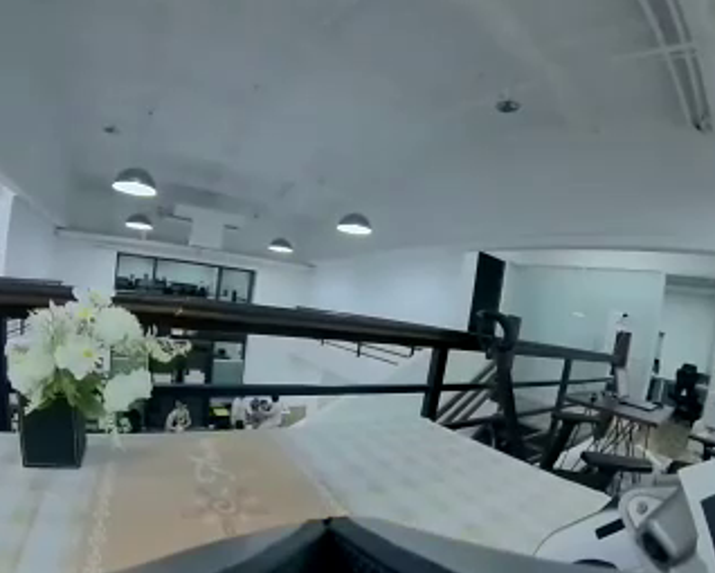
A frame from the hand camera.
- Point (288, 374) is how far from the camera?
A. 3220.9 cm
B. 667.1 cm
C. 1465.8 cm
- B. 667.1 cm
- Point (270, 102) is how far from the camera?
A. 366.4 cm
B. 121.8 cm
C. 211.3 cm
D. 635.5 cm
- A. 366.4 cm
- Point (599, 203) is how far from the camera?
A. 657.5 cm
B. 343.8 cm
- B. 343.8 cm
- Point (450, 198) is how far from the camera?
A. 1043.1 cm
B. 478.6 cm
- B. 478.6 cm
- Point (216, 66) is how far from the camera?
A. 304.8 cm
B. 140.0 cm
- A. 304.8 cm
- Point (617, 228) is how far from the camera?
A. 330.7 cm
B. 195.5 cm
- A. 330.7 cm
